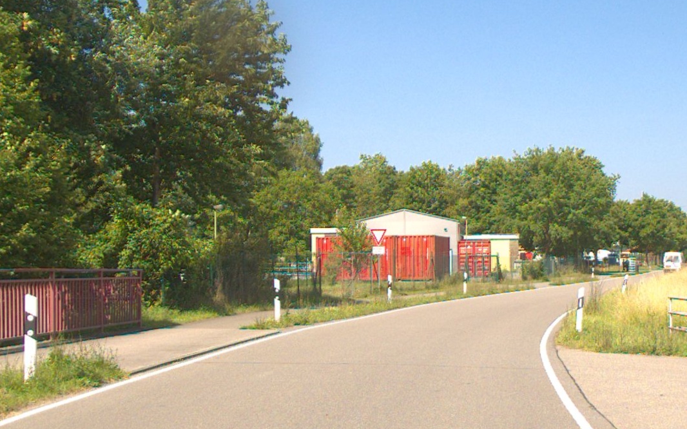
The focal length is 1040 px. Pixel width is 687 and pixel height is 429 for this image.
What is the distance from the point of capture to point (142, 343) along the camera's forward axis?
18.7m

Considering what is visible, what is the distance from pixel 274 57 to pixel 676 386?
74.7ft

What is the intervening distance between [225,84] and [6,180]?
15.1m

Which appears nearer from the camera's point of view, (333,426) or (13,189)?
(333,426)

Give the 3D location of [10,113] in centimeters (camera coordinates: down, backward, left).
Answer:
(-177, -1977, 610)

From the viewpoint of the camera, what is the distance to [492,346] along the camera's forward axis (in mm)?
19684

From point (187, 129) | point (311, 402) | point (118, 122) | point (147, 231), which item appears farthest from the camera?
point (187, 129)

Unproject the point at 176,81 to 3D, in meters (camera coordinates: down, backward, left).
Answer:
(-3.79, -31.88, 4.99)

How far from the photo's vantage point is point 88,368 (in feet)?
41.4

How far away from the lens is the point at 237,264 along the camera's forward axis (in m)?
37.6

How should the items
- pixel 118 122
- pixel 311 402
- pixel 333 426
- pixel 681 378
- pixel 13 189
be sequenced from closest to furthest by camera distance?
1. pixel 333 426
2. pixel 311 402
3. pixel 681 378
4. pixel 13 189
5. pixel 118 122

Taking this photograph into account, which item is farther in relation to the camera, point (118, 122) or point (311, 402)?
point (118, 122)

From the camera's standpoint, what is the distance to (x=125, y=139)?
1348 inches

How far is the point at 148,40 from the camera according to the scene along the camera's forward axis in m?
31.3

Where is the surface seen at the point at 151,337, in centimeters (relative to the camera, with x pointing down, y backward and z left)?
(222, -1989, 362)

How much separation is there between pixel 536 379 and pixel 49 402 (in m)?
6.36

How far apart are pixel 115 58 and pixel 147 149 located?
3.71 meters

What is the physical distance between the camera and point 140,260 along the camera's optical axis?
90.6 feet

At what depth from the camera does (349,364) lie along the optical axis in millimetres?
15335

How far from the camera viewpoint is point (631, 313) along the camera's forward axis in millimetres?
27543

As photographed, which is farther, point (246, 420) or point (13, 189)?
point (13, 189)

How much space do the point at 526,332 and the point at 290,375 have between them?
1168 centimetres

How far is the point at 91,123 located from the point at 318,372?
1656cm
